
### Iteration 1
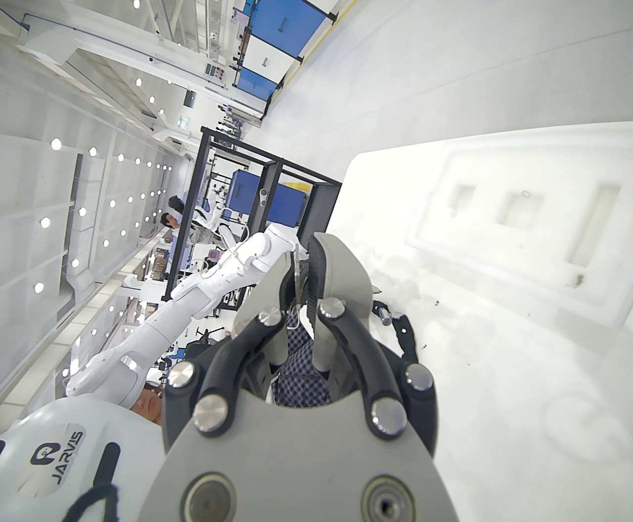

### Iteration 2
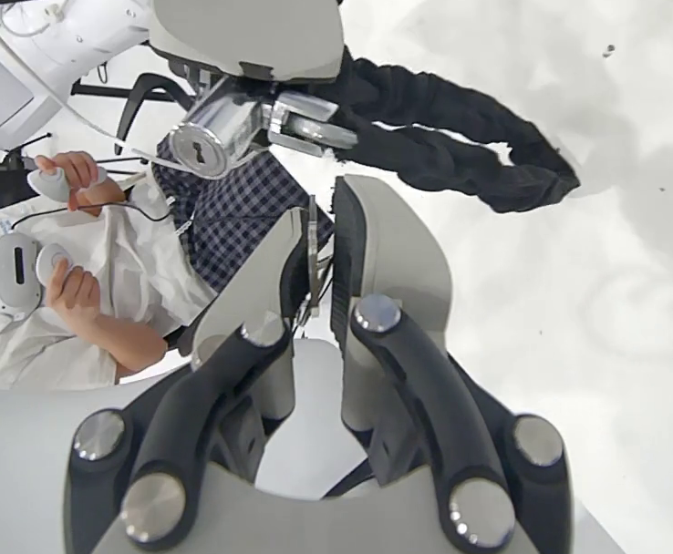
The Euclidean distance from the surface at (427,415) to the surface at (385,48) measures 0.44 m.
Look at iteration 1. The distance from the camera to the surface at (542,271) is 0.27 m.
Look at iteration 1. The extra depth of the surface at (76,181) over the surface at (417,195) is 3.55 m.
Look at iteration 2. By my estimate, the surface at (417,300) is 0.10 m from the camera.
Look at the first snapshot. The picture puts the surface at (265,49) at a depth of 4.12 m.
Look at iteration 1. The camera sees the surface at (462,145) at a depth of 0.40 m.
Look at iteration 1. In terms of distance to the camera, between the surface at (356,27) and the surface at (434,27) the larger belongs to the surface at (356,27).
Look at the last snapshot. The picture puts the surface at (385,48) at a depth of 0.43 m.
